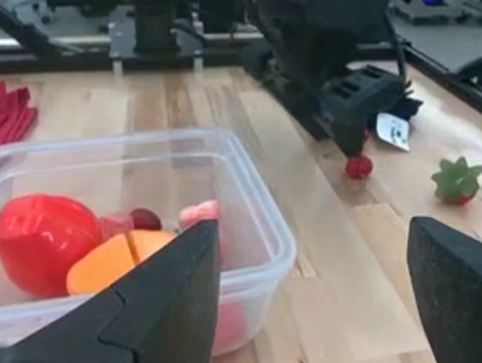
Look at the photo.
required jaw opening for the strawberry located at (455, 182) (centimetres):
3.5
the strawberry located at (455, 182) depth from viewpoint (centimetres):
41.7
